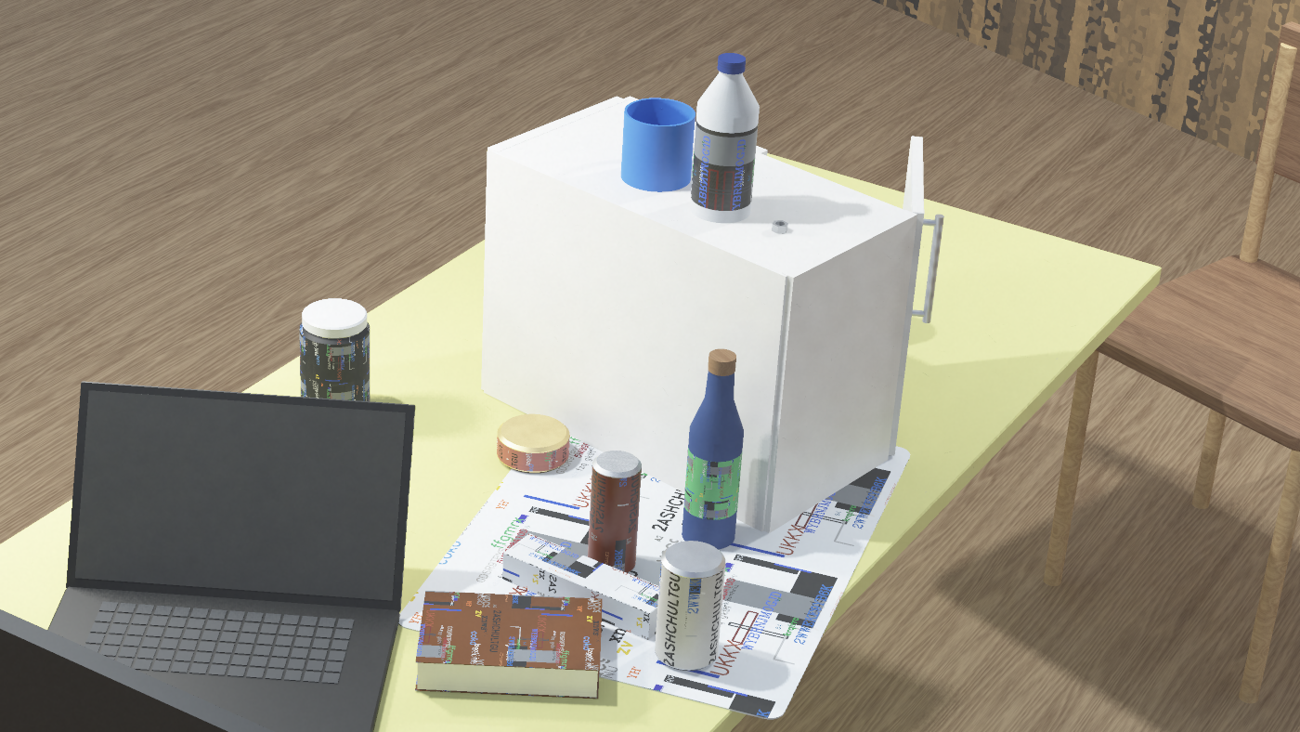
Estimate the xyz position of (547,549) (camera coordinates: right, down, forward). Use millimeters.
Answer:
(-111, 198, 2643)

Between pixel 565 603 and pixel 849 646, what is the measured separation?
1203 millimetres

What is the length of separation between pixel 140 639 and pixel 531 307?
0.648 meters

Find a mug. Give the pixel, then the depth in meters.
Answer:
[657, 144], 2.742 meters

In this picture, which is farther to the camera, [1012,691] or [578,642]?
[1012,691]

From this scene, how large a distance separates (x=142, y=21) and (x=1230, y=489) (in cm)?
285.7

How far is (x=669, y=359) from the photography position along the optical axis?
2.764 m

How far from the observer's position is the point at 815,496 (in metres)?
2.811

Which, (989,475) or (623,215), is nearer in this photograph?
(623,215)

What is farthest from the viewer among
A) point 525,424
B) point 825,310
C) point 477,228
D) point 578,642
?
point 477,228

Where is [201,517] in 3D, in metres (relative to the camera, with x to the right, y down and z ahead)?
(-0.471, 0.160, 2.570)

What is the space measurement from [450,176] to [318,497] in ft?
8.336

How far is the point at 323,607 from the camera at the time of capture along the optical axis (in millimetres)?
2563

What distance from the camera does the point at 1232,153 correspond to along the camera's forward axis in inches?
212.05

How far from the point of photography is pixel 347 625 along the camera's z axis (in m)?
2.536

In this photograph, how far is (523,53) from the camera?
566.6 cm

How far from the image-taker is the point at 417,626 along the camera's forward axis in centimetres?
256.4

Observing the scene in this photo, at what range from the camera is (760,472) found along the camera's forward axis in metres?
2.730

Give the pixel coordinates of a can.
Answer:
(690, 605)
